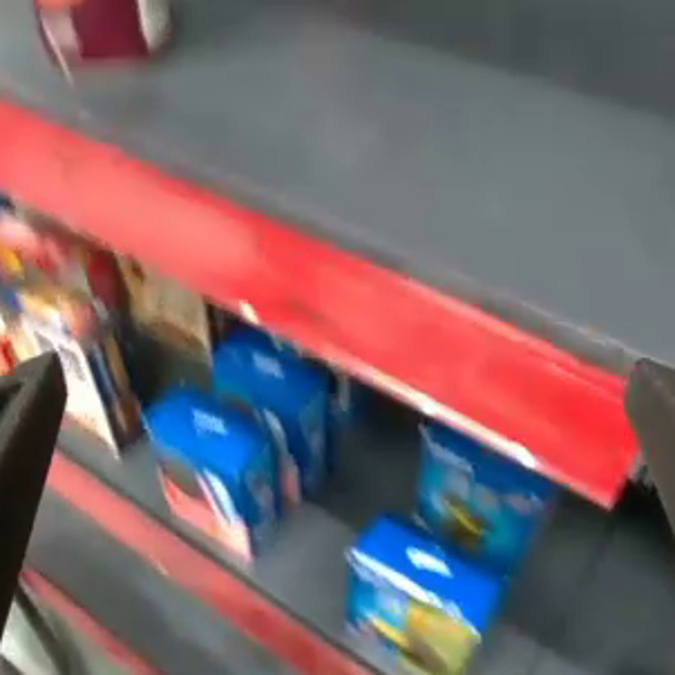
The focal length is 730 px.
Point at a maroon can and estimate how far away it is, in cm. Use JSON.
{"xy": [135, 36], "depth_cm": 33.5}
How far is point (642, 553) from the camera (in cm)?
59.7
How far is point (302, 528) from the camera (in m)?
0.625
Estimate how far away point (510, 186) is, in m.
0.283
